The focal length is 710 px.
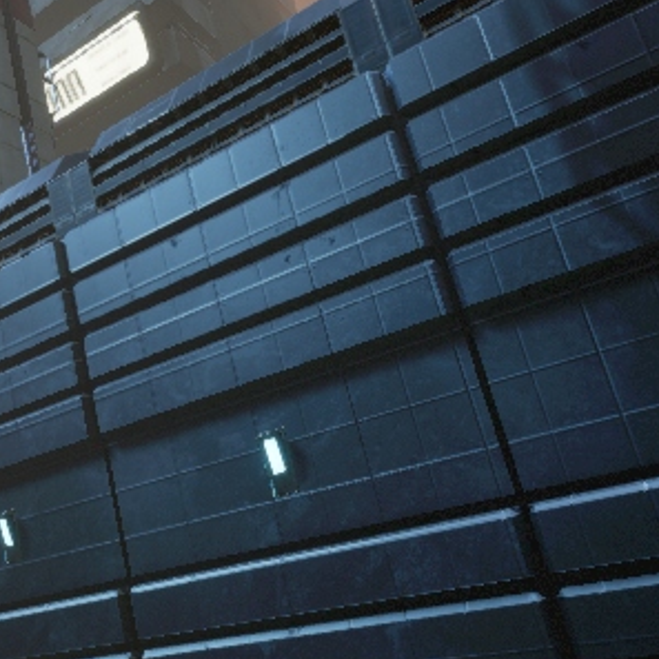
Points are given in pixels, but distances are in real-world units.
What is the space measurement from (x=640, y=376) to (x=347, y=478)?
3663 mm

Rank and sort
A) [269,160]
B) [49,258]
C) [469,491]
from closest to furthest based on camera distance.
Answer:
[469,491]
[269,160]
[49,258]

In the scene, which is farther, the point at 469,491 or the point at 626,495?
the point at 469,491

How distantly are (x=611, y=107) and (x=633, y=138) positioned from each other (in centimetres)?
47

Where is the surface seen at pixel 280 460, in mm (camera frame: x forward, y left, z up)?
(9847, 725, -1836)

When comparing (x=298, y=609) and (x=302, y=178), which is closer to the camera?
(x=298, y=609)

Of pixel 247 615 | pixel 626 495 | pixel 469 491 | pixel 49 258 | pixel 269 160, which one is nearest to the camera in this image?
pixel 626 495

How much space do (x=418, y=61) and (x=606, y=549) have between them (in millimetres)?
6342

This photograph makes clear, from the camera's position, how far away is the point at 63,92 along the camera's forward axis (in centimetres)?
2748

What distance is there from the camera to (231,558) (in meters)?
10.3

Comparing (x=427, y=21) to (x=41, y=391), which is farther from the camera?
(x=41, y=391)

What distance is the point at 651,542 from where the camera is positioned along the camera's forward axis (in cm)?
796

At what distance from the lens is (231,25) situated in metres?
32.4

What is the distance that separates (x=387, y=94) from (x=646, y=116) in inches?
127

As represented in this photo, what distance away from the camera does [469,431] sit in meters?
9.01

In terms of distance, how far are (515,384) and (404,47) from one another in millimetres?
4902

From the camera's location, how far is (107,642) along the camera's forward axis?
1044cm

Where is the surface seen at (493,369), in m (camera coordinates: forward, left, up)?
(9.00, -1.93, -0.50)

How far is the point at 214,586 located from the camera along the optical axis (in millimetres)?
9855

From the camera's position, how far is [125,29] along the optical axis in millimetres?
26221

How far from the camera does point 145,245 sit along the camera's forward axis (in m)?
11.2

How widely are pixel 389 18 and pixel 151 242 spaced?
4.80 meters

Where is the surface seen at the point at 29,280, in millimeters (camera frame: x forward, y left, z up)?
(11975, 5329, 860)
